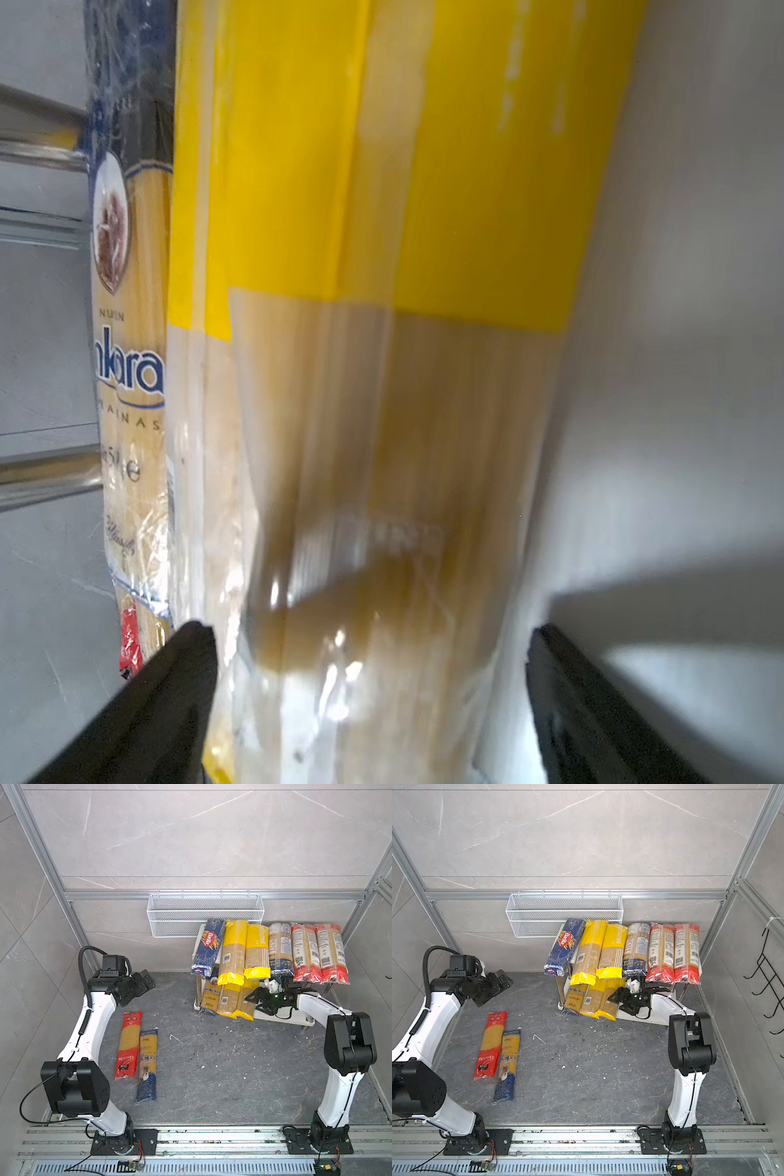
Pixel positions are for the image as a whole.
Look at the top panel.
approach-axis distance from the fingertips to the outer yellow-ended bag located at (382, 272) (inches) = 0.5
